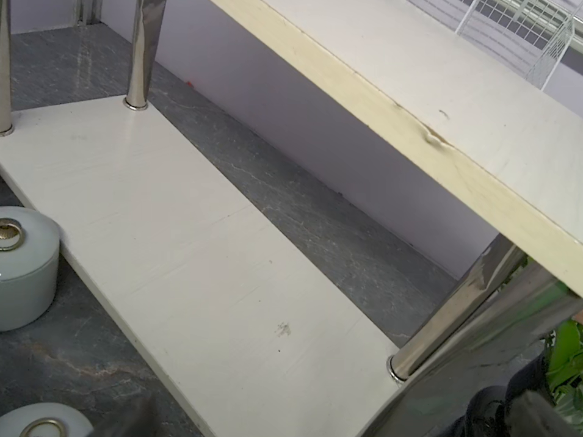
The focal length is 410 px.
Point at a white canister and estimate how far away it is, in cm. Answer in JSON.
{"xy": [3, 241], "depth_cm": 33.2}
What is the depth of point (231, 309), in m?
0.40
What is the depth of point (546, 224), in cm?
14.7
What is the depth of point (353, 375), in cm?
41.0
